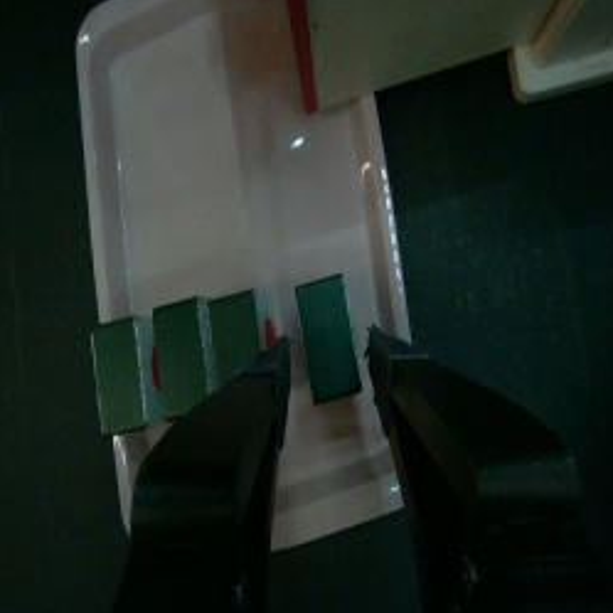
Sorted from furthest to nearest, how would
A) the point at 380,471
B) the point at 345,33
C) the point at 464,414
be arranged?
the point at 380,471, the point at 345,33, the point at 464,414

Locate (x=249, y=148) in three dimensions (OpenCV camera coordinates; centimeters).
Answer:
(-2.8, -5.9, 19.5)

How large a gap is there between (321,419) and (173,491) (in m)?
0.12

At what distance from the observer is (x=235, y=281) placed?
7.50 inches

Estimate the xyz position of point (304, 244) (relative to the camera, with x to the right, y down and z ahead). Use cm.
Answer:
(-0.1, -2.2, 18.7)

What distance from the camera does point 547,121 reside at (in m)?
0.18

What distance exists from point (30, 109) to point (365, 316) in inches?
8.19

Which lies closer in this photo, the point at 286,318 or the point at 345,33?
the point at 345,33

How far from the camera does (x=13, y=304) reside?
8.34 inches

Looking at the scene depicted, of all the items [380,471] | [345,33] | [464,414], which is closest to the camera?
[464,414]

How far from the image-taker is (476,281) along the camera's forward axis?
174mm

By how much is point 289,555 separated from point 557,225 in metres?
0.17

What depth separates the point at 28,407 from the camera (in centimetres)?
20.6

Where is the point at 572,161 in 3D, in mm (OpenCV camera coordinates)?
(122, -50, 174)

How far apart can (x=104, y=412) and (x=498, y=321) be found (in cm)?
17.5

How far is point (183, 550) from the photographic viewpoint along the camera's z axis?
7.0 centimetres

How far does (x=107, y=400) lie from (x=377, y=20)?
15.7 centimetres

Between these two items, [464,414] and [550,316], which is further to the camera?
[550,316]

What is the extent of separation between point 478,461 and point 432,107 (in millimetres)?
149

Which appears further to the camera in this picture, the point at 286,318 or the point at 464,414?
the point at 286,318

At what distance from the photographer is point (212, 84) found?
0.658 ft

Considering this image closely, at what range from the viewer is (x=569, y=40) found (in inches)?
5.95

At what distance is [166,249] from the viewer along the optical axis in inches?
7.74
